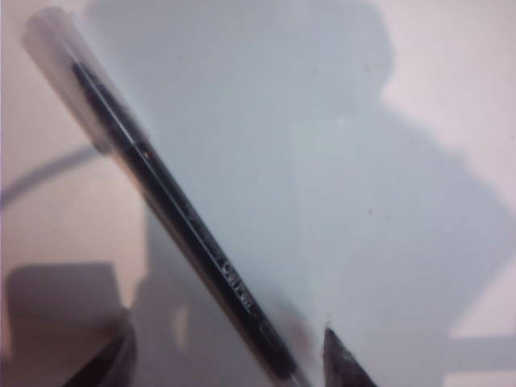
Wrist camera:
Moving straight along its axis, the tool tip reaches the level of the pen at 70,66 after 1.4 in.
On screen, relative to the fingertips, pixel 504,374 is lower.
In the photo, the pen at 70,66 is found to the left of the gripper.
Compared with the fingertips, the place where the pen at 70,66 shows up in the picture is higher.
